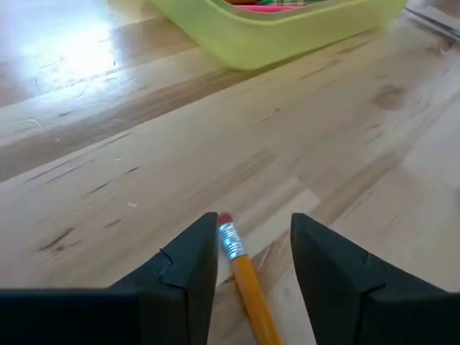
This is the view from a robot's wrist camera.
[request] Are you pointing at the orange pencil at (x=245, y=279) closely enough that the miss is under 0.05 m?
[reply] yes
